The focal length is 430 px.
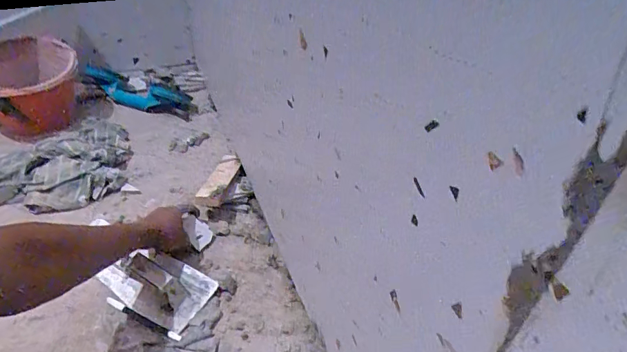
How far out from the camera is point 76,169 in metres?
0.882

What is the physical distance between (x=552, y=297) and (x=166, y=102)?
1072 millimetres

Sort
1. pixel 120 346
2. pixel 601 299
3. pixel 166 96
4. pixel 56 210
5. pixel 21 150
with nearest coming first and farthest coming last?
pixel 601 299 → pixel 120 346 → pixel 56 210 → pixel 21 150 → pixel 166 96

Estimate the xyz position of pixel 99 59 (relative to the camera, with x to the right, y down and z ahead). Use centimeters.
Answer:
(-59.7, -32.6, 118.6)

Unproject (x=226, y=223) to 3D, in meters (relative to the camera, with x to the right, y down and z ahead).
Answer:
(-0.169, 0.092, 0.832)

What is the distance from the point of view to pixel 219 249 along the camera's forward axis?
80.5 cm

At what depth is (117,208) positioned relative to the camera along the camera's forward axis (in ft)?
2.813

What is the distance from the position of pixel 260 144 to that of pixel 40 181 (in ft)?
1.481

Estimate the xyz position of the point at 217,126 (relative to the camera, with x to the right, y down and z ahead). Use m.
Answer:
(-0.259, -0.133, 1.146)

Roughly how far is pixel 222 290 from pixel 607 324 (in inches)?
24.68

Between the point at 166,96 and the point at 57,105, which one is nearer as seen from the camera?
the point at 57,105

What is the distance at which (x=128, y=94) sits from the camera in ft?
3.794

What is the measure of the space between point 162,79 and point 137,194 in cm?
40.7

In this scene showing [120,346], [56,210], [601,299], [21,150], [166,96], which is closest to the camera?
[601,299]

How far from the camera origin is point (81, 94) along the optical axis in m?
1.091

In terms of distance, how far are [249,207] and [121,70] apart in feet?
2.094

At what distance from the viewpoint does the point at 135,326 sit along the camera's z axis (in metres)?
0.661

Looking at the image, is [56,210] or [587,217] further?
[56,210]

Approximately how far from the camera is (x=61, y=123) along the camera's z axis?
38.71 inches

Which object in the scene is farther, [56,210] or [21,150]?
[21,150]

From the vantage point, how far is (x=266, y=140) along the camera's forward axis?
93.3 centimetres

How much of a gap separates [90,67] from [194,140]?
414 mm

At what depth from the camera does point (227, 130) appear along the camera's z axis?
1088 millimetres
